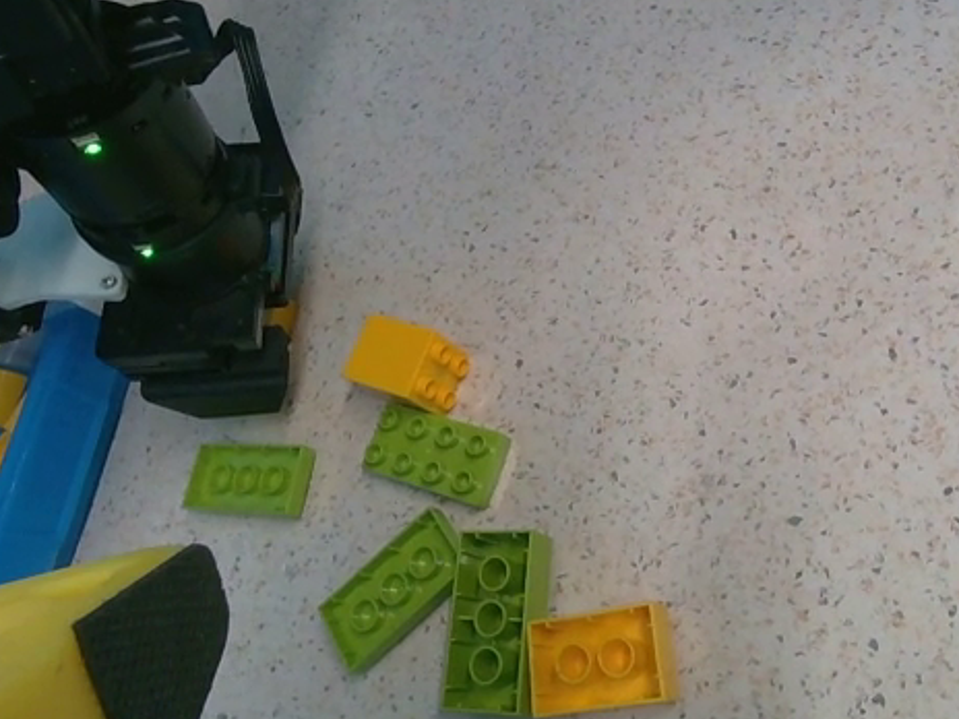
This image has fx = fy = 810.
Carrying the orange lego at (600, 658) to the orange cube at (408, 364) means a horizontal move to the left in the frame.
The vertical direction in the picture that takes the orange lego at (600, 658) to the orange cube at (408, 364) is up.
